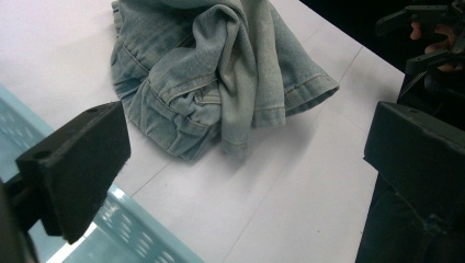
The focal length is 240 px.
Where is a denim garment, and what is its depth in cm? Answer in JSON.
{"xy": [189, 91], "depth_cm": 19.6}
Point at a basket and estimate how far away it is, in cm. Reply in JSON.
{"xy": [115, 243], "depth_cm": 17.4}
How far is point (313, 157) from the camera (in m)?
0.29
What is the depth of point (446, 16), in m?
0.32
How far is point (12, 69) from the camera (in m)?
0.22
